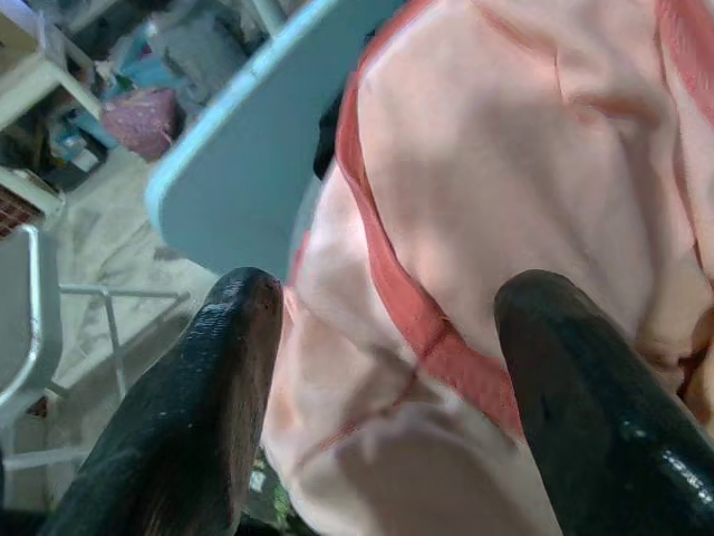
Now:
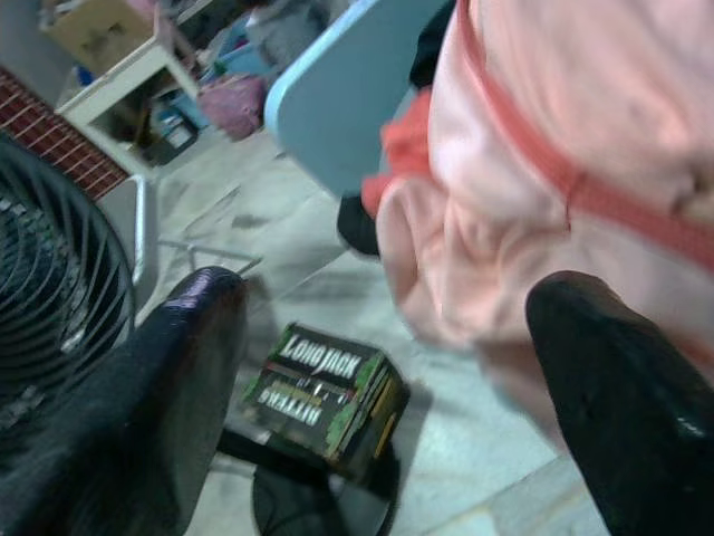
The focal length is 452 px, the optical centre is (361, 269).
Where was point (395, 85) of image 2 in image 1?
[298, 163]
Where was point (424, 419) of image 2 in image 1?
hidden
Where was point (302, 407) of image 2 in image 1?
hidden
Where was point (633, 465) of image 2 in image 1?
on the gripper
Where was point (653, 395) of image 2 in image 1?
on the gripper
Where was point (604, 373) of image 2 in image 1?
on the gripper
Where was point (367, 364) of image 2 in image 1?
hidden
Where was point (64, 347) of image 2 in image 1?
out of view
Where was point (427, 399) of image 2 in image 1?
hidden
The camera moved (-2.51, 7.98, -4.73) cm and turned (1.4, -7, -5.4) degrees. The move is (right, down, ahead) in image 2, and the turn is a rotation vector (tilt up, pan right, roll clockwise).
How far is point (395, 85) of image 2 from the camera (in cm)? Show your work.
In image 1: (298, 163)
Lens distortion: small
Corrected for the turn = (298, 163) rotated by (-1.4, 7, 5.4) degrees = (363, 173)
Disparity in y = 173 - 85 = 88 px
Pixels from centre = 173 - 269 = -96 px
Depth = (focal length × move down - pixels from centre × move ahead) / disparity = (452 × 7.98 - (-96) × (-4.73)) / 88 = (3606.96 - 454.08) / 88 = 3152.88 / 88 = 35.8 cm
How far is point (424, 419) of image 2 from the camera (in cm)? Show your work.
In image 1: hidden, so can't triangulate
Depth ≈ 77.2 cm
